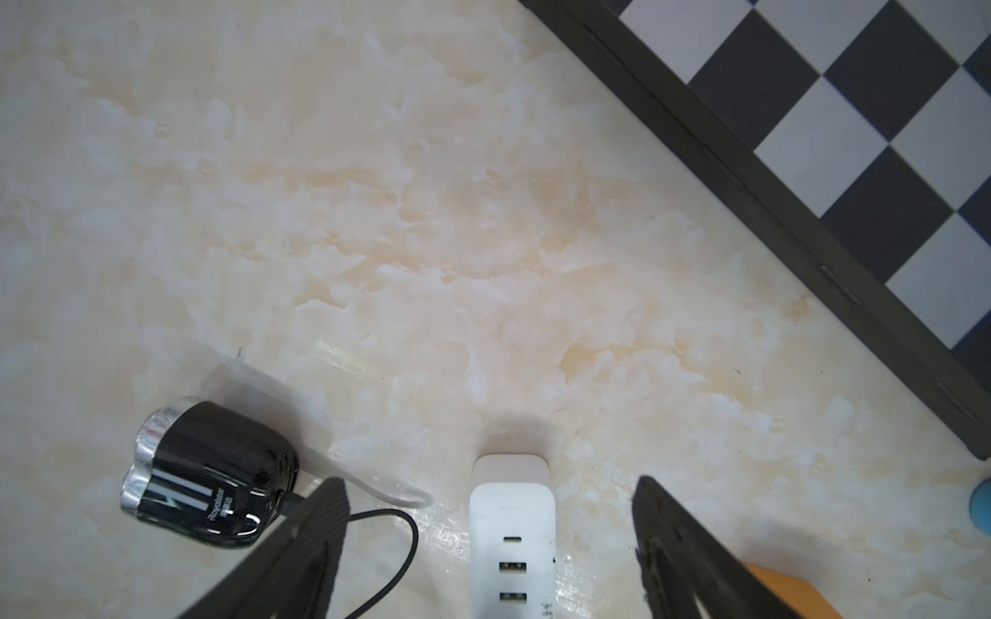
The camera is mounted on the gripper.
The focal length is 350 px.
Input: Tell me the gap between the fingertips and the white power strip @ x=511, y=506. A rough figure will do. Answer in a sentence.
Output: The straight-line distance between the gripper tips and the white power strip is 73 mm.
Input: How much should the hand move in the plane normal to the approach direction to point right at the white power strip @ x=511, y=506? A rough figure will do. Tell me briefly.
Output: Move 9 mm to the right and 61 mm down.
